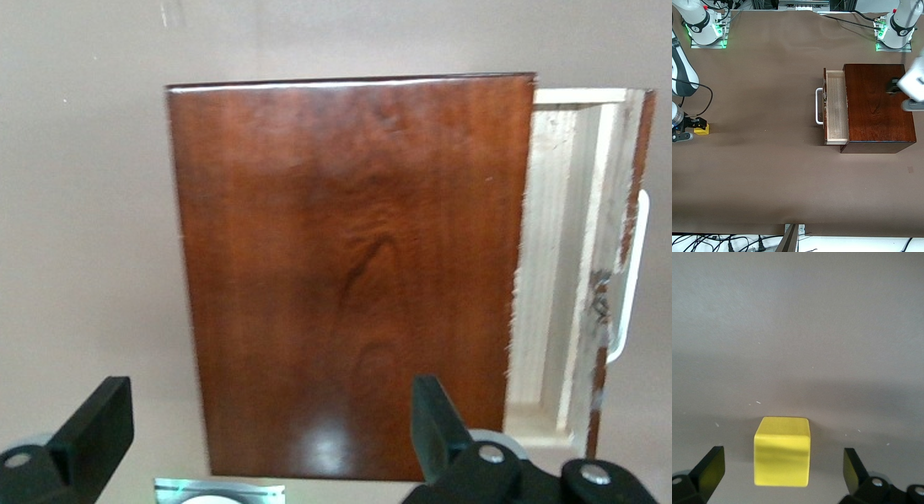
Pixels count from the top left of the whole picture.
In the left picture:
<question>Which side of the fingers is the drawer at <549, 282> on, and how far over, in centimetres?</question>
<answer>Best guess: 24 centimetres to the right.</answer>
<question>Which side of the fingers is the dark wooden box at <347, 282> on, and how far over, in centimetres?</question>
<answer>Best guess: 5 centimetres to the right.</answer>
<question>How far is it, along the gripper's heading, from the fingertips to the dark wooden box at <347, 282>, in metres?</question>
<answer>The dark wooden box at <347, 282> is 0.20 metres ahead.</answer>
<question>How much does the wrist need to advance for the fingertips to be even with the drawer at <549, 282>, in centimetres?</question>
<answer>28 centimetres along the approach axis.</answer>
